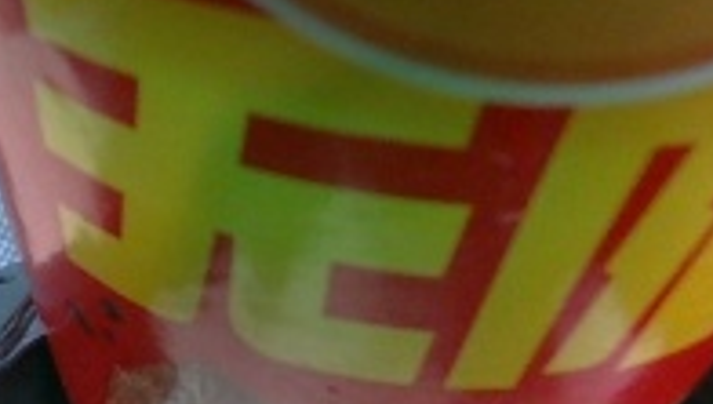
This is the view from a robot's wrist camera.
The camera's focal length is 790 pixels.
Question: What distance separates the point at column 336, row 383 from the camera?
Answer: 5.4cm

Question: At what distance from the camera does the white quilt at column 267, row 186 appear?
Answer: I don't see a white quilt.

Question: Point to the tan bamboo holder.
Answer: I don't see the tan bamboo holder anywhere in the frame.

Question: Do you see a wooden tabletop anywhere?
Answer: nope

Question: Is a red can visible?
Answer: yep

